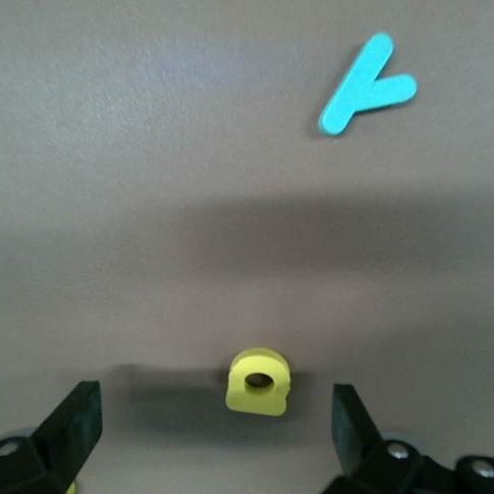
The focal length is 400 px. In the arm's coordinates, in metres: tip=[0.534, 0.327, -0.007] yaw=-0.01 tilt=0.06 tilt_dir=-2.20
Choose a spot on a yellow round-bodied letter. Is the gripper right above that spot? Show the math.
Yellow round-bodied letter: pixel (257, 382)
Going straight down, the gripper lands at: (220, 393)
Error right in the image: about 0.015 m
Error up in the image: about 0.004 m
Image right, in the arm's axes = (cos(yaw), sin(yaw)) = (cos(-0.01), sin(-0.01)) = (1.000, -0.010)
Image up, in the arm's axes = (-sin(yaw), cos(yaw)) = (0.010, 1.000)
Move = error right * image right + error up * image up = 0.015 * (1.000, -0.010) + 0.004 * (0.010, 1.000) = (0.015, 0.004) m
New position = tip + move = (0.534, 0.327) + (0.015, 0.004) = (0.549, 0.331) m
Distance to move = sqrt(0.015^2 + 0.004^2) = 0.016 m
Lined up (within 0.02 m)? 0.016 < 0.02, so yes
